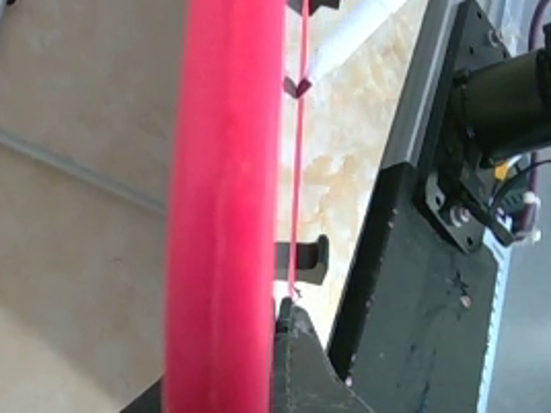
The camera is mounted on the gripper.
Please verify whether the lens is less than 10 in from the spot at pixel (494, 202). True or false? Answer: False
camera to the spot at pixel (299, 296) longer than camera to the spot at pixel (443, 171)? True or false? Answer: False
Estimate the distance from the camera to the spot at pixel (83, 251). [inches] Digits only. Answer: 11.5
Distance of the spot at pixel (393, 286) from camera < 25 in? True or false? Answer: True
